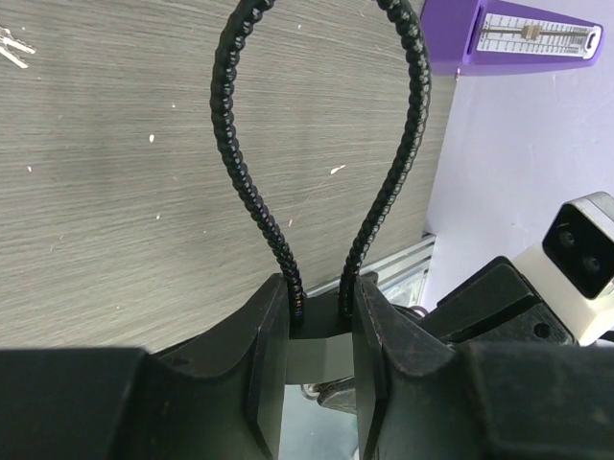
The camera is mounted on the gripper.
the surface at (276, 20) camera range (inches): 14.1
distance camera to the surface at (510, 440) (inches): 1.2
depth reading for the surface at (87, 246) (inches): 11.8
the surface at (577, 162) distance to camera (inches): 23.8
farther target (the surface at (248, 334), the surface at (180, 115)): surface at (180, 115)
